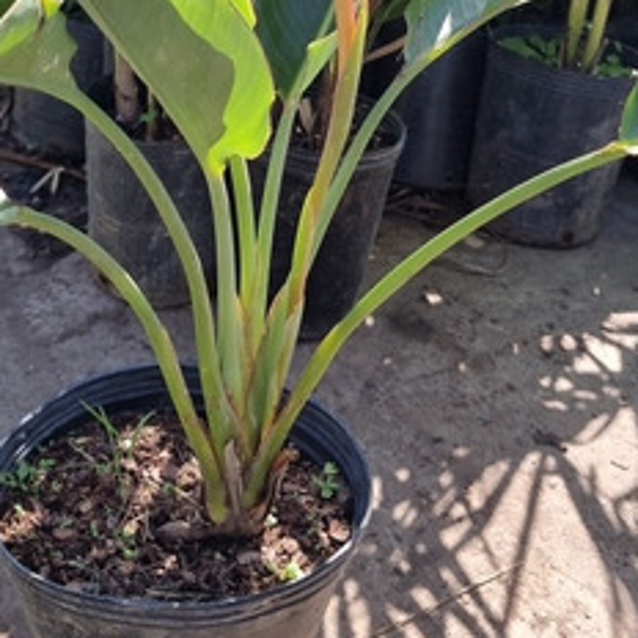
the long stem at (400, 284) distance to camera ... 973mm
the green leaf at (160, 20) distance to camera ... 809mm
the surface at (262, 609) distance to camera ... 946mm
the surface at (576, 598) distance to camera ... 1221mm
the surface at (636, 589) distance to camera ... 1236mm
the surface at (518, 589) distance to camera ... 1224mm
